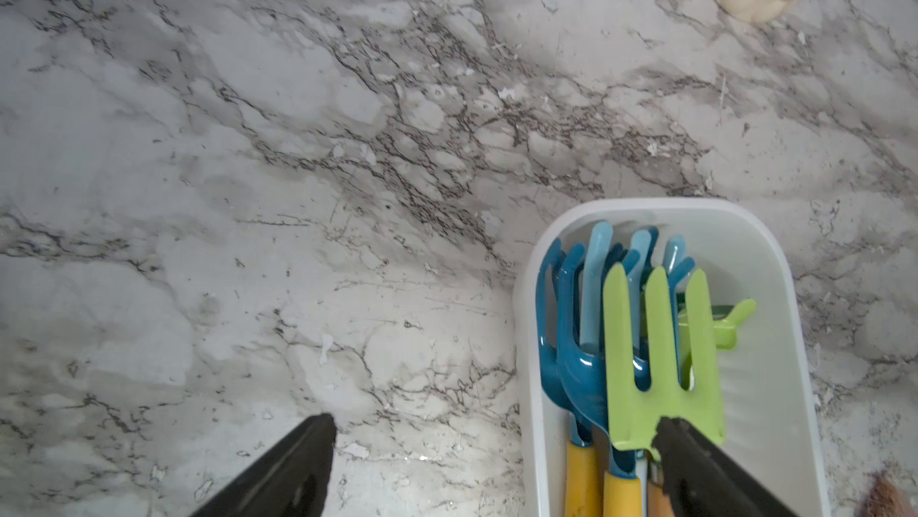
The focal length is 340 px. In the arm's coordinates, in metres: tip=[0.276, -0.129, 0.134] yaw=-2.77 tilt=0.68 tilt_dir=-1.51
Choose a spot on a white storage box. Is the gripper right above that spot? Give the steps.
White storage box: at (773, 436)
Going straight down, the gripper lands at: (445, 361)
Offset right in the picture: about 0.176 m
Offset up in the picture: about -0.036 m
Picture right, in the arm's axes = (cos(yaw), sin(yaw)) = (cos(-2.77), sin(-2.77)) = (-0.932, -0.363)
Picture up, in the arm's axes = (-sin(yaw), cos(yaw)) = (0.363, -0.932)
Move = offset right * picture right + offset up * picture up = 0.176 * (-0.932, -0.363) + (-0.036) * (0.363, -0.932) = (-0.177, -0.030) m
Goal = tip + move = (0.276, -0.129) + (-0.177, -0.030) = (0.099, -0.159) m
Length of the move = sqrt((-0.177)^2 + (-0.030)^2) = 0.180 m
Lined up (within 0.02 m)? 0.180 >= 0.02, so no
